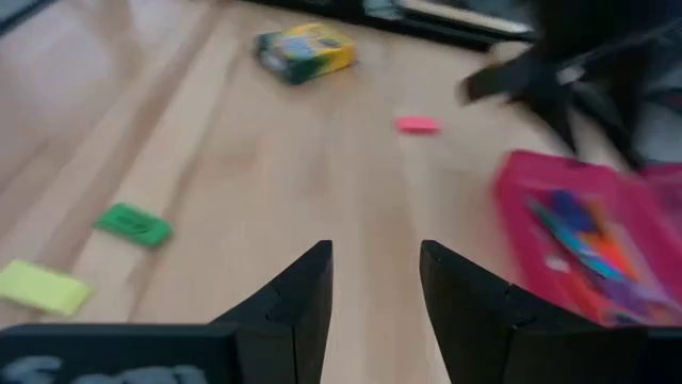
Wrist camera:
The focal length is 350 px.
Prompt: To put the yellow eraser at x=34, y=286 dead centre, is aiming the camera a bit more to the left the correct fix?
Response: Yes.

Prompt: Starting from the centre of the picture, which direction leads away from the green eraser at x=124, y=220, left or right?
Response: Right.

